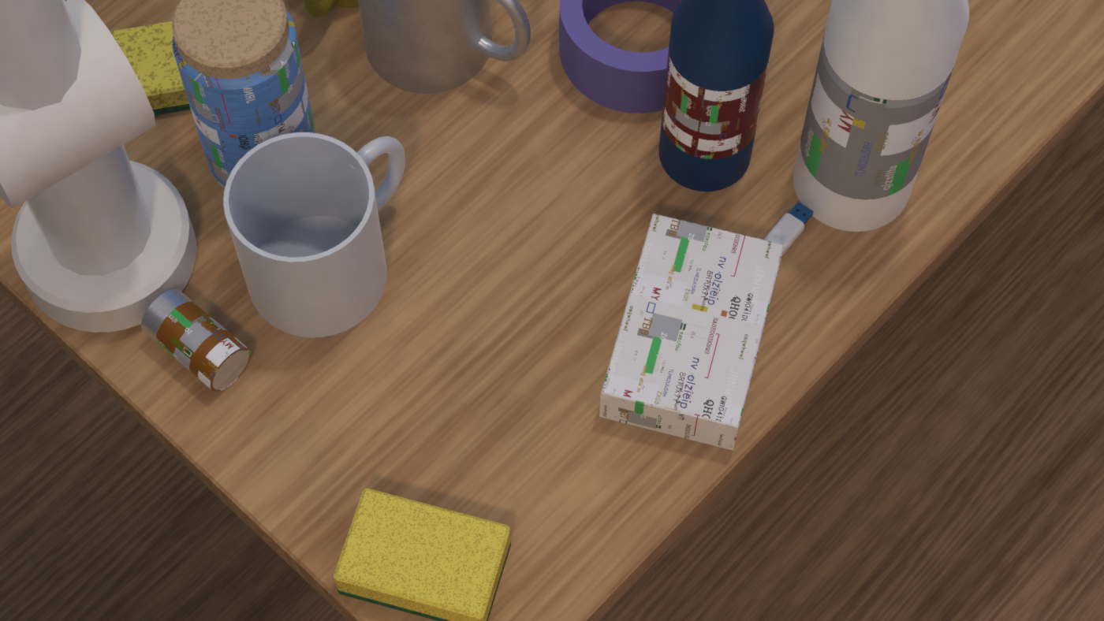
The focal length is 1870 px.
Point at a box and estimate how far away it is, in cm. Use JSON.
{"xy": [691, 332], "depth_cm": 111.3}
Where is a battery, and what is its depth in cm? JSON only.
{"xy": [195, 340], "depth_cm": 111.3}
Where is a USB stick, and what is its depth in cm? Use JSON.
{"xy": [790, 226], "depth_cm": 117.6}
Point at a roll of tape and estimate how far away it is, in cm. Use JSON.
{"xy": [608, 63], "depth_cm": 118.6}
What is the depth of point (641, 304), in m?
1.121
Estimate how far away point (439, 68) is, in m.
1.208
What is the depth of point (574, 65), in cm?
121.5
